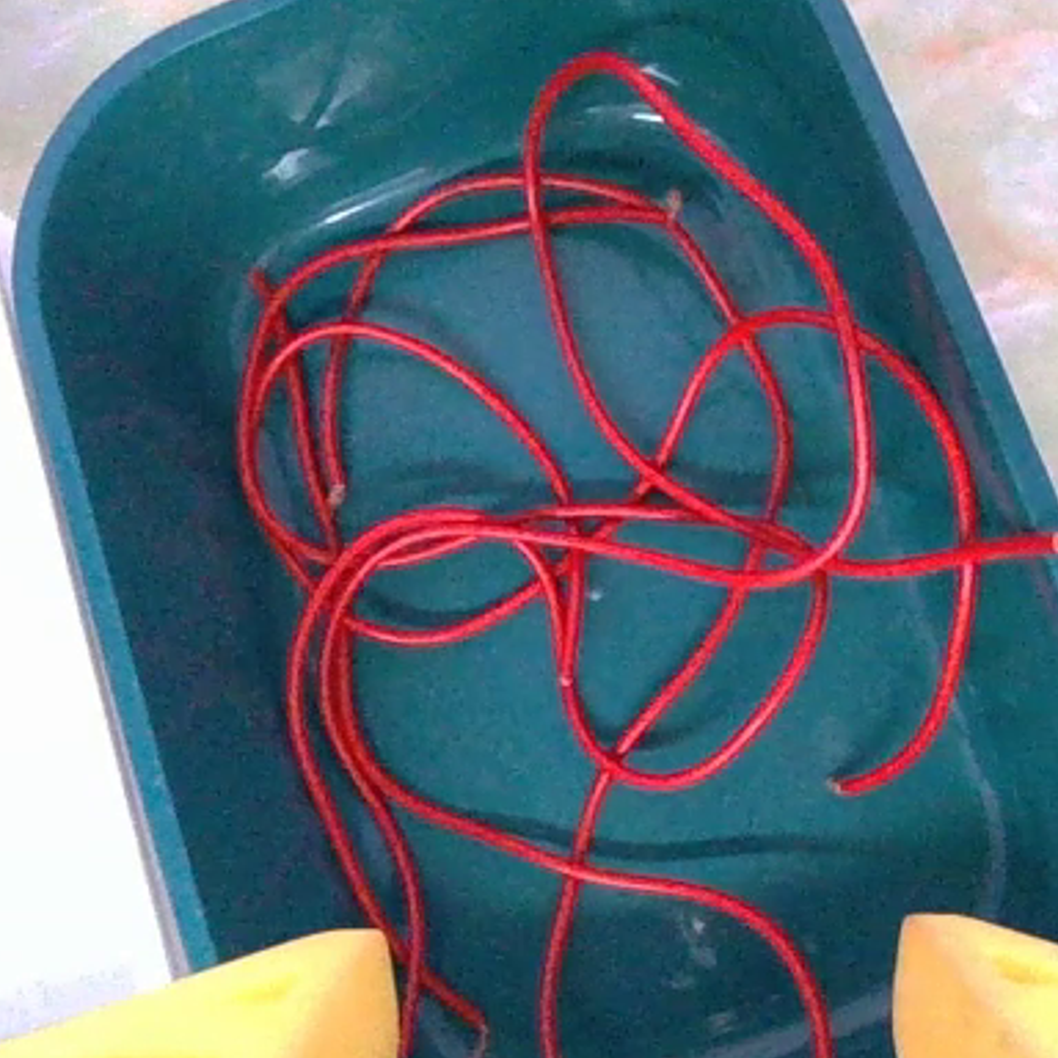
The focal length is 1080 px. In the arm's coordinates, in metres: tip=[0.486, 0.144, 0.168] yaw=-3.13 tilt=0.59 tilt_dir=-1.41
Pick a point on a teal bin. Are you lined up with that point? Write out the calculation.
Teal bin: at (276, 125)
Going straight down, the gripper lands at: (711, 820)
Error right in the image ≈ -0.085 m
Error up in the image ≈ 0.150 m
Image right, in the arm's axes = (cos(yaw), sin(yaw)) = (cos(-3.13), sin(-3.13)) = (-1.000, -0.012)
Image up, in the arm's axes = (-sin(yaw), cos(yaw)) = (0.012, -1.000)
Move = error right × image right + error up × image up = -0.085 × (-1.000, -0.012) + 0.150 × (0.012, -1.000) = (0.087, -0.149) m
Goal = tip + move = (0.486, 0.144) + (0.087, -0.149) = (0.573, -0.005) m
Distance to move = √(0.087² + (-0.149)²) = 0.173 m
Lined up (within 0.02 m)? 0.173 ≥ 0.02, so no
